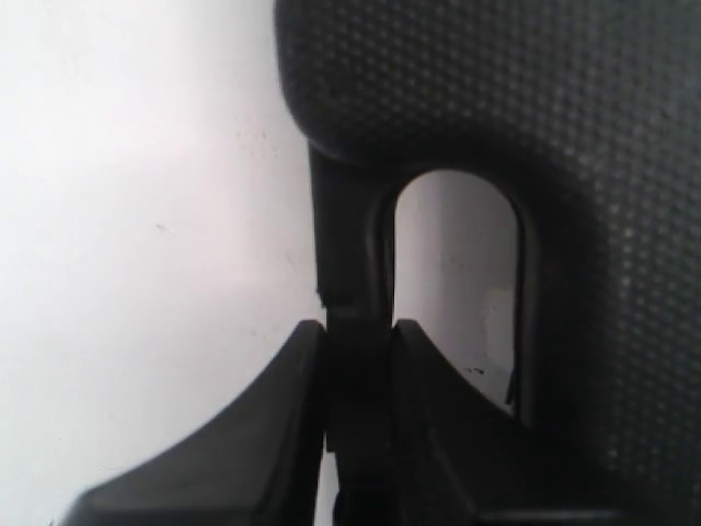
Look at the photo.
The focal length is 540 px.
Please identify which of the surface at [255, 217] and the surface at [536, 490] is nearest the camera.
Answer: the surface at [536, 490]
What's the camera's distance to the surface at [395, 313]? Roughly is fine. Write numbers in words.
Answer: one hundred fifty-four millimetres
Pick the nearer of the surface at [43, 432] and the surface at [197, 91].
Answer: the surface at [197, 91]
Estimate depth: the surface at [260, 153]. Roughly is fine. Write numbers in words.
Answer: one hundred fifty-three millimetres
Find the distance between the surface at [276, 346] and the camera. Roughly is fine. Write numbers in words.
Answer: one hundred sixty-nine millimetres
